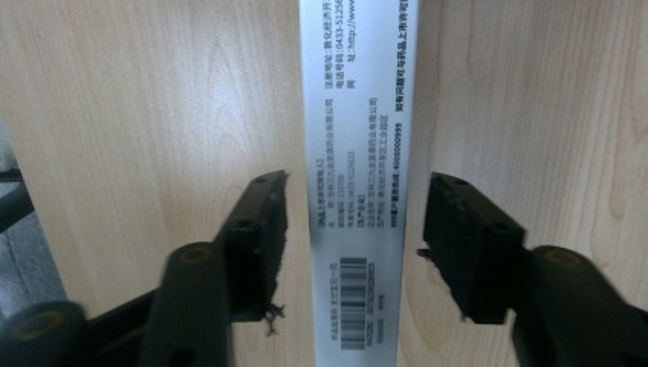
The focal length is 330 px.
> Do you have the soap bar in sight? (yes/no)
No
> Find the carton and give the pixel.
column 355, row 184
